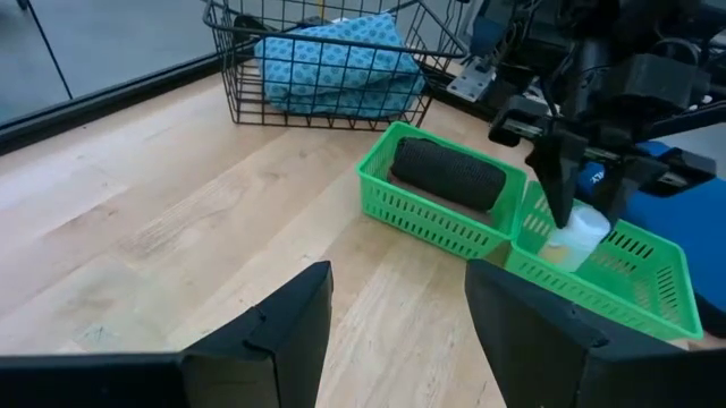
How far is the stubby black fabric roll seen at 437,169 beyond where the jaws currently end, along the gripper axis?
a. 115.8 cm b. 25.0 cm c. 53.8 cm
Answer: b
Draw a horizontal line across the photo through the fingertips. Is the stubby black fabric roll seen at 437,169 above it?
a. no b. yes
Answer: b
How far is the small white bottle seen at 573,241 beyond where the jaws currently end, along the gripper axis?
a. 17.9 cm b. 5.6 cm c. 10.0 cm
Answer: a
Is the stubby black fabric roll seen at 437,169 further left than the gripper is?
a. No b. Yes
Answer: a
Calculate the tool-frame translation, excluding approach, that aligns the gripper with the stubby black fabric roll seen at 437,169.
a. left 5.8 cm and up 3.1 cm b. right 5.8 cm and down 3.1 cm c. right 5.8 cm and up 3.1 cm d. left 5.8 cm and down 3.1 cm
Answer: b
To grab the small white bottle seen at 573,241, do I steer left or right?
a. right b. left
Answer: a
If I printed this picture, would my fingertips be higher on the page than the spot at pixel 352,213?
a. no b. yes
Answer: a
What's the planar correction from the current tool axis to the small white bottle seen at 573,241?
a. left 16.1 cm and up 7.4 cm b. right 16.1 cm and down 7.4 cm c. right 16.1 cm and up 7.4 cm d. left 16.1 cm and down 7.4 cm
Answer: b
